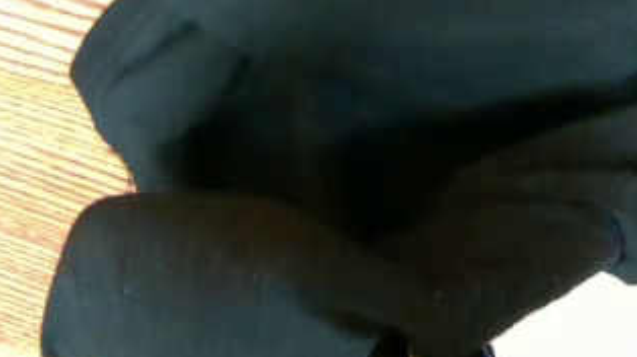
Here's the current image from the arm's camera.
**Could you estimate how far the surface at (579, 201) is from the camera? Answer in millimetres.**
206 mm

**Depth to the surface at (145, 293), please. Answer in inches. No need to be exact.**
8 in

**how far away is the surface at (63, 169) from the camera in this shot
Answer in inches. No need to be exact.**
11 in

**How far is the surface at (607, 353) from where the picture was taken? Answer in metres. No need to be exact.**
0.24 m

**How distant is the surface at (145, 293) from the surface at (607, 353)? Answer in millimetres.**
168 mm

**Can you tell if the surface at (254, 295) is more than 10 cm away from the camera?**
Yes

